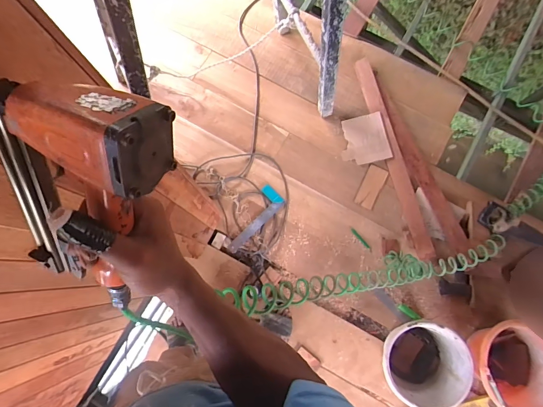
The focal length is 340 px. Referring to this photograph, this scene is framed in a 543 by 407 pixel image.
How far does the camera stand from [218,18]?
154.5 cm

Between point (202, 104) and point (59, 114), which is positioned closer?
point (59, 114)

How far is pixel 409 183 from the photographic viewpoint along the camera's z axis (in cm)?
132.2

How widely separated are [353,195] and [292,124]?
0.399 metres

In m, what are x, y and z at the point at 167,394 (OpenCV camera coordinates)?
(-0.130, 0.240, 0.427)

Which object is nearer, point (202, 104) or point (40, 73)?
point (40, 73)

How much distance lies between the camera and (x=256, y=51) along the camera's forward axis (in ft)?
4.866

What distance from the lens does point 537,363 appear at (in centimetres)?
102.0

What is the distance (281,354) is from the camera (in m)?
0.374

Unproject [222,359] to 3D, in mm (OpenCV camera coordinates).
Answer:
(-51, 165, 361)

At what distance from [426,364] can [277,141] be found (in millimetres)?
1012

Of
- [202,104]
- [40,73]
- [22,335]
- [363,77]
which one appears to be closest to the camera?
[40,73]

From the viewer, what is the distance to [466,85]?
4.657ft

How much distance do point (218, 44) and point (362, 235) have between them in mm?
1048

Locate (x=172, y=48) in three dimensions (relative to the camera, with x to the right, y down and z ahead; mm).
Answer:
(-456, -716, 1568)

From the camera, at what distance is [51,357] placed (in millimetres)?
907

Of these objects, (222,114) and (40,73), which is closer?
(40,73)

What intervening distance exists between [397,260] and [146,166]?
1191mm

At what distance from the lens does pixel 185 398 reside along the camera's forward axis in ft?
1.414

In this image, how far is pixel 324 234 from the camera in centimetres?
137.9

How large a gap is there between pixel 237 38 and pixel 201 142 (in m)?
0.504

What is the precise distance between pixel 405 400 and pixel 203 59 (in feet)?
5.024

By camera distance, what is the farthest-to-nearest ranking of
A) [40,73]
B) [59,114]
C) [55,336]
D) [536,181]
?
[536,181] > [55,336] > [40,73] > [59,114]
